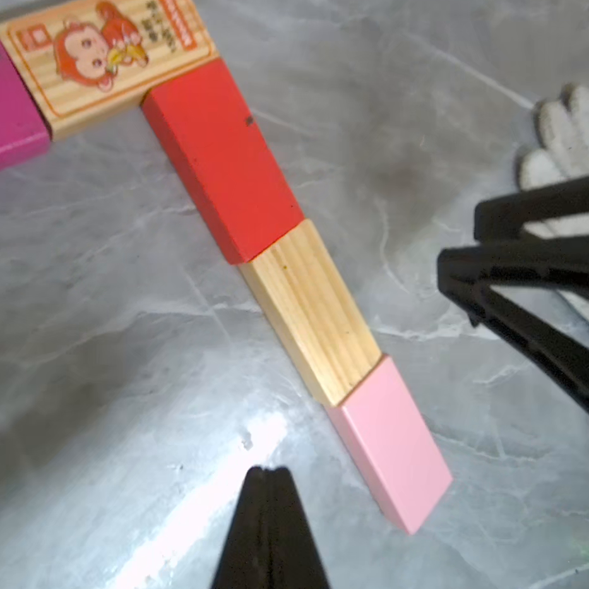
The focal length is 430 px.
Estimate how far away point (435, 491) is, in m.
0.172
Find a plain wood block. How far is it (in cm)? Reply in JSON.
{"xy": [307, 313], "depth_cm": 15.3}
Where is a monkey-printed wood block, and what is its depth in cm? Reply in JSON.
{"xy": [108, 51], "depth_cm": 12.9}
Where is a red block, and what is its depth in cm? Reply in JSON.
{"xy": [219, 161], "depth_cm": 14.2}
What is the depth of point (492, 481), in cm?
20.9
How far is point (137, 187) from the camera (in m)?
0.144
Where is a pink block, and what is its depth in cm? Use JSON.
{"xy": [389, 442], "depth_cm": 16.4}
